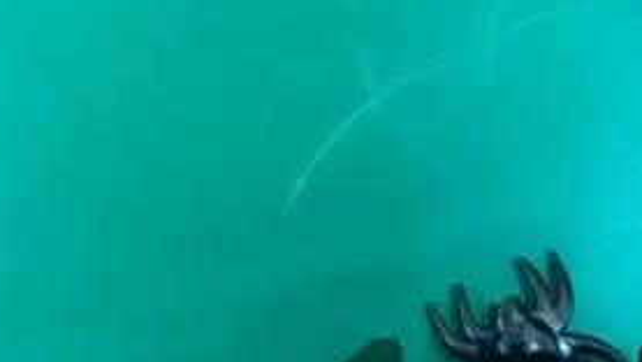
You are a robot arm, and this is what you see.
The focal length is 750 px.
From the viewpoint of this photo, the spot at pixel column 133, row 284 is 116 mm away.
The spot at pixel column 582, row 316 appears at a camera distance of 105 mm.
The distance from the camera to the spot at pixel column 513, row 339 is 105 mm.
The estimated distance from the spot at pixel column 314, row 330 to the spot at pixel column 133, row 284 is 28 mm.
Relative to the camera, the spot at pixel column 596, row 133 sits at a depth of 110 mm.
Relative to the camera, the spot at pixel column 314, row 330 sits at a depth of 111 mm.
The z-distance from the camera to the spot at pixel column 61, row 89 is 123 mm.
